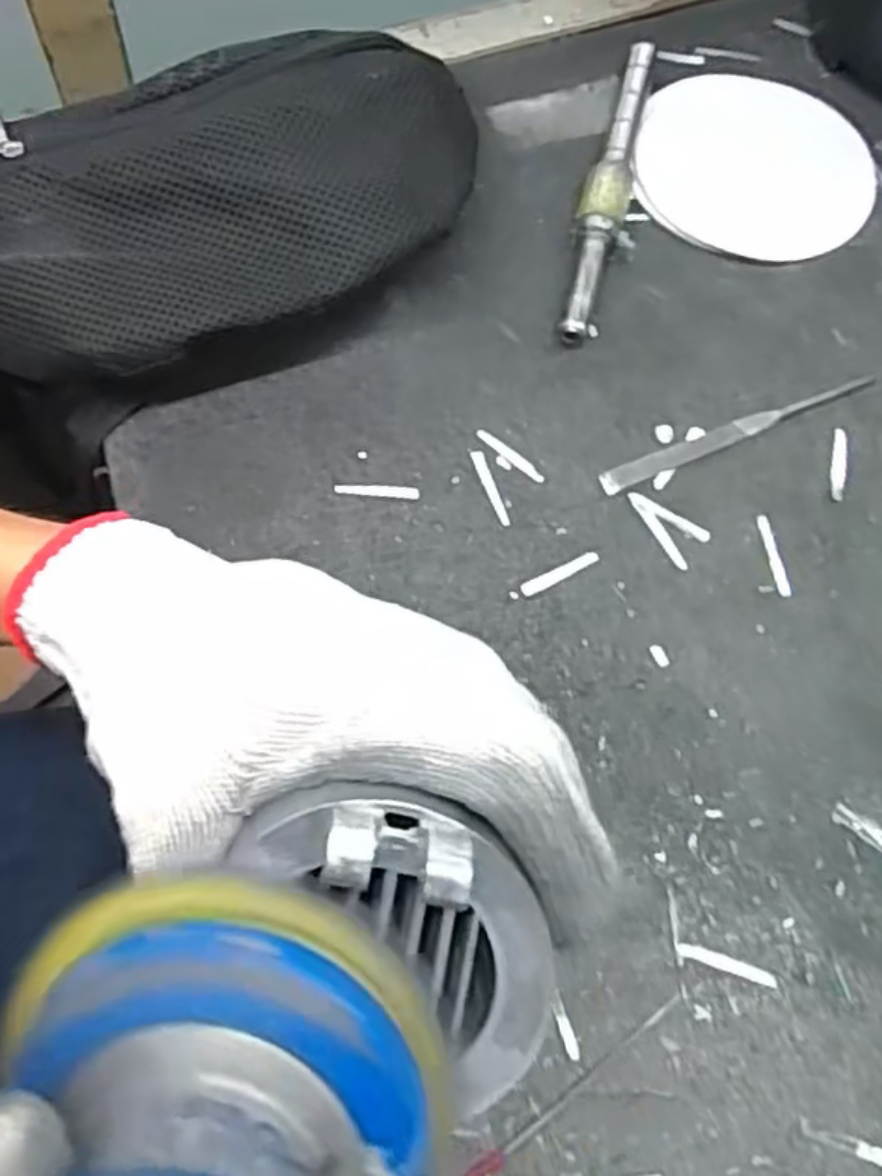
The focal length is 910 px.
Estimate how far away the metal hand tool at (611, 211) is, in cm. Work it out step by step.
Opposite edges: (645, 41), (569, 345)
True span parallel to the image plane ≈ 15.9 cm
Span in pixels = √((645 − 569)² + (345 − 41)²) = 313 px
Distance from the camera = focal length × true span / span in pixels = 910 × 15.9 / 313 = 46.2 cm
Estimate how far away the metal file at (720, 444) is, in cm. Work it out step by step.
Opposite edges: (600, 487), (864, 378)
True span parallel to the image plane ≈ 12.8 cm
Span in pixels = √((864 − 600)² + (487 − 378)²) = 286 px
Distance from the camera = focal length × true span / span in pixels = 910 × 12.8 / 286 = 40.7 cm
